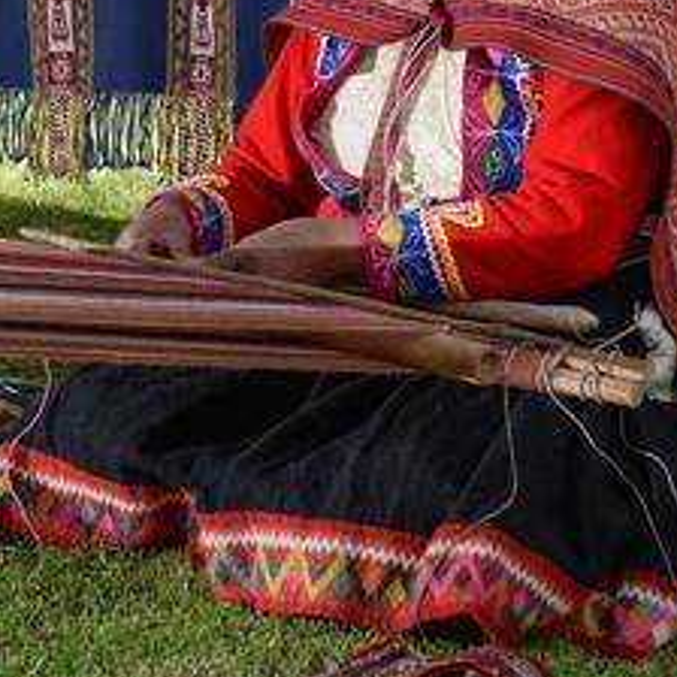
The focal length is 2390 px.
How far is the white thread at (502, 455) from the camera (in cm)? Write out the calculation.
Edge pixels: (502, 391), (502, 516)
True size ≈ 16.2 cm
Apparent size = 516 - 391 = 125 px
Distance from the camera = focal length · true size / apparent size = 2390 · 16.2 / 125 = 309.7 cm
